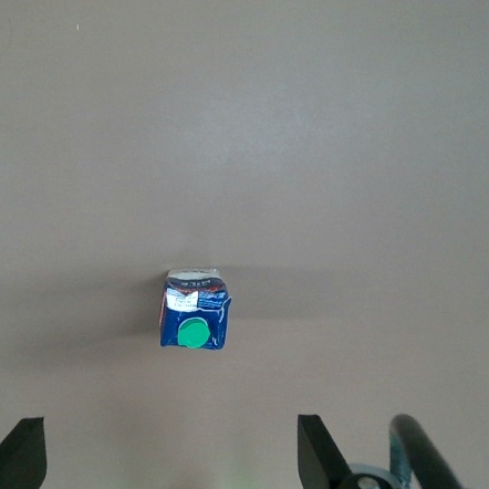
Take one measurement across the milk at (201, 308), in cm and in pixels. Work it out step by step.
True size: about 7.0 cm
Endpoints: (161, 306), (228, 310)
Size in the image = sqrt((228 - 161)^2 + (310 - 306)^2) = 67 px
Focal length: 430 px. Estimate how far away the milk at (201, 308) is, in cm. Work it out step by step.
Distance from the camera = focal length * true size / size in the image = 430 * 7.0 / 67 = 44.9 cm
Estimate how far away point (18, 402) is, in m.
0.685
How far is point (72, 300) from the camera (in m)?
0.655
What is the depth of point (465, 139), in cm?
61.0
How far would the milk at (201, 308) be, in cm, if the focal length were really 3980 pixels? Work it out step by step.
Distance from the camera = focal length * true size / size in the image = 3980 * 7.0 / 67 = 415.8 cm
